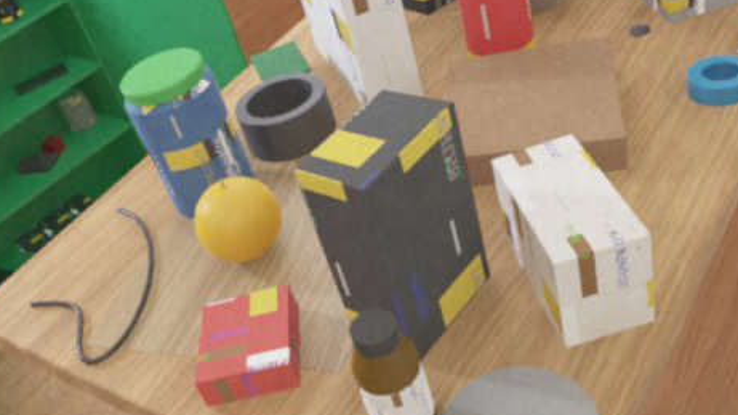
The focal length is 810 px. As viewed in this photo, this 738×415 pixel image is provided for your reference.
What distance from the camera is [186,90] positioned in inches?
28.69

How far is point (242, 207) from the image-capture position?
698 mm

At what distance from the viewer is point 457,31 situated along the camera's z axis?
0.988 metres

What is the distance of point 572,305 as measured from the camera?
1.824 ft

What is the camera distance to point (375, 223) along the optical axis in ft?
1.697

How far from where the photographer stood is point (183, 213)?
81.1 centimetres

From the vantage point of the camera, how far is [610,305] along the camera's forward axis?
563mm

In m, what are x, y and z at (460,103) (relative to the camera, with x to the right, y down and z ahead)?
(0.087, -0.101, 0.797)

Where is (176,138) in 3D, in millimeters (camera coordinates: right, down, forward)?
(-178, -64, 744)

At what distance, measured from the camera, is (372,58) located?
0.846 m

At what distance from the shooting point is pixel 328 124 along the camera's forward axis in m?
0.867

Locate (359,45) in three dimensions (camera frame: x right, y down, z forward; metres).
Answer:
(-0.011, -0.165, 0.833)
